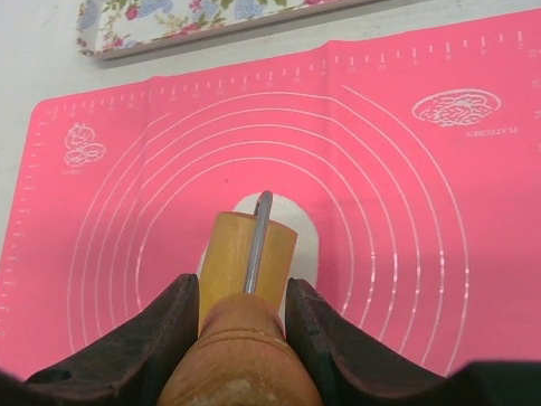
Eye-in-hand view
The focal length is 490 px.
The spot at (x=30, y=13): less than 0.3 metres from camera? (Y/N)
N

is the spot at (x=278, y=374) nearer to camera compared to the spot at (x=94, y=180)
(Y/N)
Y

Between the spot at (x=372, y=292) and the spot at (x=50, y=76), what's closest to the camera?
Of the two, the spot at (x=372, y=292) and the spot at (x=50, y=76), the one nearest the camera is the spot at (x=372, y=292).

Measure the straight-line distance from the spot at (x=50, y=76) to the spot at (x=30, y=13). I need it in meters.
The spot at (x=50, y=76) and the spot at (x=30, y=13) are 0.088 metres apart.

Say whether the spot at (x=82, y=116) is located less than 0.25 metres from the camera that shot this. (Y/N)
N

